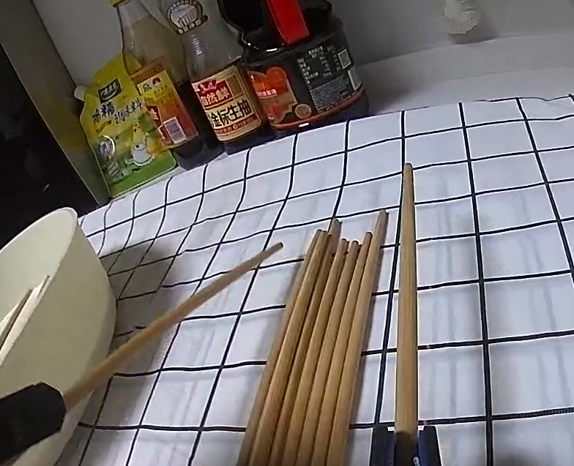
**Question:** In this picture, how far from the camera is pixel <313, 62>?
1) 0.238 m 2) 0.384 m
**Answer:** 2)

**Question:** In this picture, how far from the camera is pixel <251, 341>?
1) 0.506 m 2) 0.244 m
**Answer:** 2)

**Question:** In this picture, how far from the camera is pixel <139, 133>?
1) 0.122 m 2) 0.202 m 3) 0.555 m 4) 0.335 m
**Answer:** 3)

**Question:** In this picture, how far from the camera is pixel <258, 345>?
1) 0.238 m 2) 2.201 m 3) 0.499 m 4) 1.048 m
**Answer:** 1)

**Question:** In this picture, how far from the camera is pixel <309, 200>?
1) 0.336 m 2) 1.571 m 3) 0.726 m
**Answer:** 1)

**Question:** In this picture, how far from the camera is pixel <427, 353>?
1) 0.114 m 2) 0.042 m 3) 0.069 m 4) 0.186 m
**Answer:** 4)

